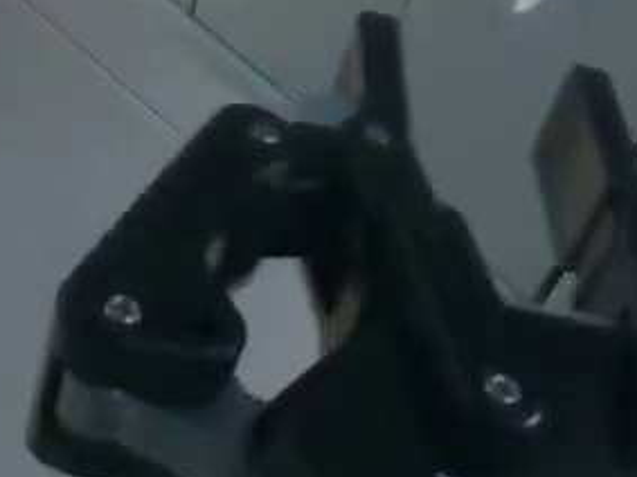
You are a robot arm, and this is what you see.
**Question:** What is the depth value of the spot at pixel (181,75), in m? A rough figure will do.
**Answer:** 1.27 m

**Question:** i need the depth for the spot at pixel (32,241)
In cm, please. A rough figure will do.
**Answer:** 128 cm

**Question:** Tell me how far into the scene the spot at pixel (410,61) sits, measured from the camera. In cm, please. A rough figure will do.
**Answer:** 40 cm

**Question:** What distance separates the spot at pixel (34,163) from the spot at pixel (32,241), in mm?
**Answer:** 75 mm

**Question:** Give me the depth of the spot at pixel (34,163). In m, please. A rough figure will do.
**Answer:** 1.29 m

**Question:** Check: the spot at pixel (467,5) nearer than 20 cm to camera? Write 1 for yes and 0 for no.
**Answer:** 0

